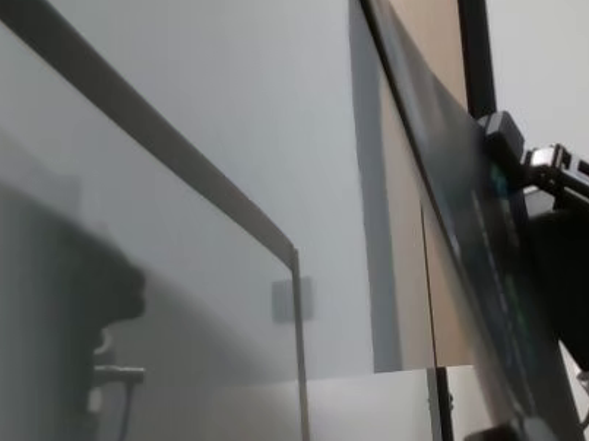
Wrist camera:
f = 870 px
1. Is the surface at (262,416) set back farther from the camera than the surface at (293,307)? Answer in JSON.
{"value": false}
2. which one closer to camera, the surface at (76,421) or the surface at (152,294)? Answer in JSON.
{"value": "surface at (76,421)"}
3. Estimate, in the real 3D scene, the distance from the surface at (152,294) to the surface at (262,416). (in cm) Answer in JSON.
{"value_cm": 12.5}
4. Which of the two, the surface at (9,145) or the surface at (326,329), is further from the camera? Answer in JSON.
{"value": "surface at (326,329)"}
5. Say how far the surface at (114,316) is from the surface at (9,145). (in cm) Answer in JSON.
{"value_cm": 6.1}
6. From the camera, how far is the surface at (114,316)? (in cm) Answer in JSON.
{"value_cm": 24.0}
